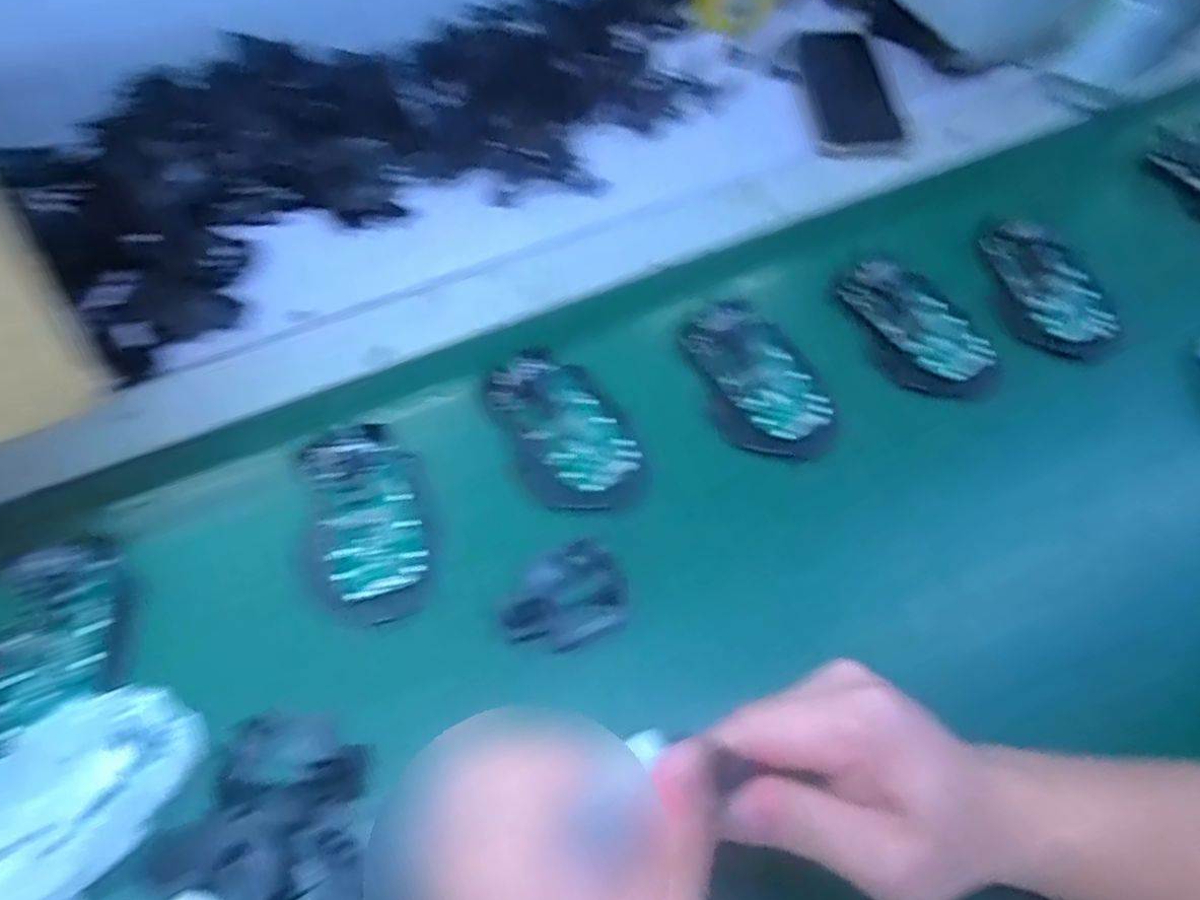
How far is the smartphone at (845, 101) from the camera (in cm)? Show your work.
Edge pixels: (828, 31), (867, 156)
Real size across the line of sight: about 10.8 cm
Apparent size = sqrt((867 - 828)^2 + (156 - 31)^2) = 131 px
Focal length: about 760 px
Distance = focal length * real size / apparent size = 760 * 10.8 / 131 = 62.7 cm
